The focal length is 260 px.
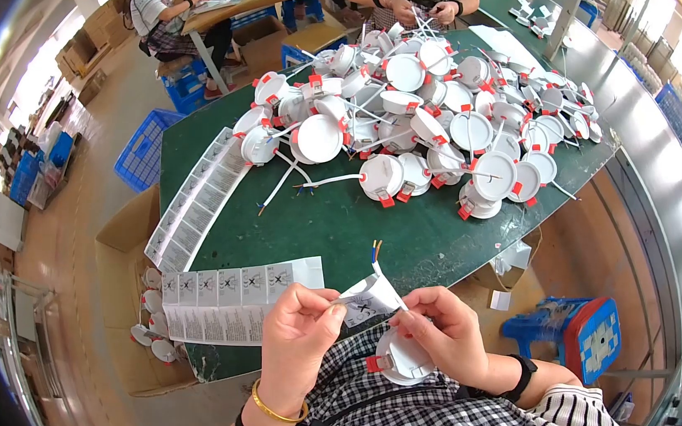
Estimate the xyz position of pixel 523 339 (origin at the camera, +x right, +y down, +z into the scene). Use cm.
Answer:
(74.7, 53.8, 76.7)

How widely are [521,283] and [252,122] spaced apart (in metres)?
1.301

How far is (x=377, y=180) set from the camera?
36.7 centimetres

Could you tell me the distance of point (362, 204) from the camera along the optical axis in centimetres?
39.7

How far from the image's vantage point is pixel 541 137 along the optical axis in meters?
0.372

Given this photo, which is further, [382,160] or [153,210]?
[153,210]

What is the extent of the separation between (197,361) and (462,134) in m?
0.569

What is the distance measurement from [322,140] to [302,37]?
1.151 meters

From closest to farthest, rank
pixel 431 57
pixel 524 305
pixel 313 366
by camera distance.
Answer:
pixel 313 366, pixel 431 57, pixel 524 305

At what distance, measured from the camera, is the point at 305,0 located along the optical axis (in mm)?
1823

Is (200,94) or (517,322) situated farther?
(200,94)

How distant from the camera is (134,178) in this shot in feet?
3.925

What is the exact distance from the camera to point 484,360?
0.663ft

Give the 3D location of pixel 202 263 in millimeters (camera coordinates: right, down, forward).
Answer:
(-237, 86, 383)

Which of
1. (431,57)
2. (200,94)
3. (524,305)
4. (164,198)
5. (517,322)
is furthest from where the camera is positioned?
(200,94)

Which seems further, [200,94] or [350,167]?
[200,94]

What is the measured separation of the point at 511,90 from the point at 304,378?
63.5cm

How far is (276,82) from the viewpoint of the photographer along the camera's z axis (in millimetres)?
418

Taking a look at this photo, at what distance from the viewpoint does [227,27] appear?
48.40 inches

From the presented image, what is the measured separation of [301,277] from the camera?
35.9cm

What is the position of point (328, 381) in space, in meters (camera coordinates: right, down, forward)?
(-0.028, 0.315, 0.401)

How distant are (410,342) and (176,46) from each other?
1807mm

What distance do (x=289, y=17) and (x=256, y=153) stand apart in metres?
2.213
